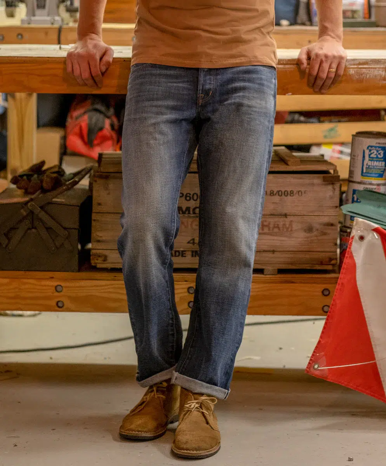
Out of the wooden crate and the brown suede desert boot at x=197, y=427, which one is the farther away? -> The wooden crate.
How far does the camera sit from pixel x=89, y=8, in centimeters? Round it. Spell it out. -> Two hundred twenty-three centimetres.
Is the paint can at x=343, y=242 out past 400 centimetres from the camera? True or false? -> False.
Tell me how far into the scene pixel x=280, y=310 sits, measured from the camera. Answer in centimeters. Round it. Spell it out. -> Two hundred thirty-seven centimetres.
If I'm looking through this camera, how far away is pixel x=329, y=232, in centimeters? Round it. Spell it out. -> Two hundred forty-two centimetres.
